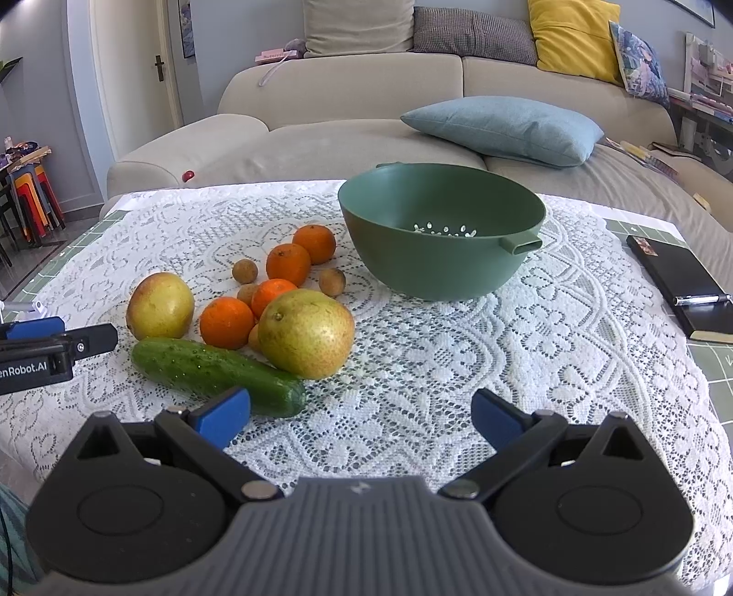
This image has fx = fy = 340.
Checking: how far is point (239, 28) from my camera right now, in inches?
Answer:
44 inches
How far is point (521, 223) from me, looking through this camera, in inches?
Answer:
13 inches
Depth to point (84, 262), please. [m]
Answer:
0.43 metres
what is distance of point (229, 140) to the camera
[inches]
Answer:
38 inches
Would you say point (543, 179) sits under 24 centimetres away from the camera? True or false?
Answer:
False
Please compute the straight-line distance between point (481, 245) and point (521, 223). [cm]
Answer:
12 centimetres
